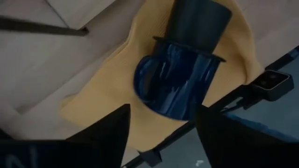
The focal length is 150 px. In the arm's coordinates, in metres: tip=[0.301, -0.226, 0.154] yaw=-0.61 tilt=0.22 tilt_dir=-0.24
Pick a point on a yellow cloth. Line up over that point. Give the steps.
Yellow cloth: pixel (107, 88)
Spot straight below the gripper: (144, 82)
Offset right in the image ≈ -0.051 m
Offset up in the image ≈ -0.022 m
Image right, in the arm's axes = (cos(yaw), sin(yaw)) = (cos(-0.61), sin(-0.61)) = (0.820, -0.573)
Image up, in the arm's axes = (-sin(yaw), cos(yaw)) = (0.573, 0.820)
Move = offset right · image right + offset up · image up = -0.051 · (0.820, -0.573) + (-0.022) · (0.573, 0.820) = (-0.054, 0.011) m
Goal = tip + move = (0.301, -0.226) + (-0.054, 0.011) = (0.247, -0.215) m
Length of the move = √((-0.054)² + 0.011²) = 0.055 m
Lined up to begin with (within 0.02 m)? 0.055 ≥ 0.02, so no
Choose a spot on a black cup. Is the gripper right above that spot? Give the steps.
Black cup: pixel (198, 21)
Spot straight below the gripper: (144, 82)
Offset right in the image ≈ 0.071 m
Offset up in the image ≈ 0.075 m
Image right, in the arm's axes = (cos(yaw), sin(yaw)) = (cos(-0.61), sin(-0.61)) = (0.820, -0.573)
Image up, in the arm's axes = (-sin(yaw), cos(yaw)) = (0.573, 0.820)
Move = offset right · image right + offset up · image up = 0.071 · (0.820, -0.573) + 0.075 · (0.573, 0.820) = (0.101, 0.021) m
Goal = tip + move = (0.301, -0.226) + (0.101, 0.021) = (0.402, -0.205) m
Length of the move = √(0.101² + 0.021²) = 0.103 m
Lined up (within 0.02 m)? 0.103 ≥ 0.02, so no
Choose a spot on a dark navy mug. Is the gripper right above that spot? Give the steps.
Dark navy mug: pixel (180, 86)
Spot straight below the gripper: (144, 82)
Offset right in the image ≈ 0.044 m
Offset up in the image ≈ -0.005 m
Image right, in the arm's axes = (cos(yaw), sin(yaw)) = (cos(-0.61), sin(-0.61)) = (0.820, -0.573)
Image up, in the arm's axes = (-sin(yaw), cos(yaw)) = (0.573, 0.820)
Move = offset right · image right + offset up · image up = 0.044 · (0.820, -0.573) + (-0.005) · (0.573, 0.820) = (0.033, -0.029) m
Goal = tip + move = (0.301, -0.226) + (0.033, -0.029) = (0.334, -0.255) m
Length of the move = √(0.033² + (-0.029)²) = 0.044 m
Lined up (within 0.02 m)? 0.044 ≥ 0.02, so no
